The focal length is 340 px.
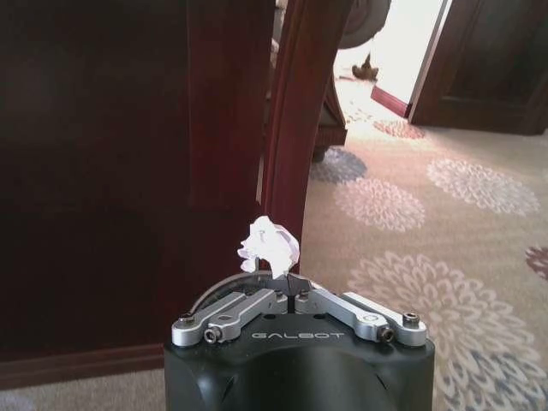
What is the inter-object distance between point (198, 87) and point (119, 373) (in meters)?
0.59

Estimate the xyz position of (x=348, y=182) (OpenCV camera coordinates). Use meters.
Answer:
(0.292, -0.095, 1.264)

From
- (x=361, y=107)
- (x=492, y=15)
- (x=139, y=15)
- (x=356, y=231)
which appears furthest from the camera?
(x=361, y=107)

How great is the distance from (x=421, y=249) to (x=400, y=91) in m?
1.40

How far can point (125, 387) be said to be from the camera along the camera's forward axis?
57.3 cm

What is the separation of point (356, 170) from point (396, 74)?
1.09 m

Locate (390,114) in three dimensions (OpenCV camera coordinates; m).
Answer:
(0.727, -0.575, 2.050)

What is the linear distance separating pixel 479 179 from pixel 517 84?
0.83 m

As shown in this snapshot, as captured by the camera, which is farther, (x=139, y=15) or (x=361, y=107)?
(x=361, y=107)

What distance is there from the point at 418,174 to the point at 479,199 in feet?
0.80

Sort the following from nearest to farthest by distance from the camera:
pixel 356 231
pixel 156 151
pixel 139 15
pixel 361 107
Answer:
pixel 139 15
pixel 156 151
pixel 356 231
pixel 361 107

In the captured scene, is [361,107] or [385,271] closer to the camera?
[385,271]

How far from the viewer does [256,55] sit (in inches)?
29.46

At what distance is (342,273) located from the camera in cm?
85.7

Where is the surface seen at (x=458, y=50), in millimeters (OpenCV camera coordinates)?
(964, -815, 1715)

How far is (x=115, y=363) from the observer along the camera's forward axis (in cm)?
56.8

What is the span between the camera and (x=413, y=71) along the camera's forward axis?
191.7 cm

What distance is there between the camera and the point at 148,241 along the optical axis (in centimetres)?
78.5

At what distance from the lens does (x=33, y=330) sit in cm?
57.7

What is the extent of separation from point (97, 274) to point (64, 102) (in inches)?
14.41

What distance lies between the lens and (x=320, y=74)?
42.3 cm

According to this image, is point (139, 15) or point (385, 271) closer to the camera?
point (139, 15)

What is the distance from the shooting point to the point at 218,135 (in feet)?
2.69
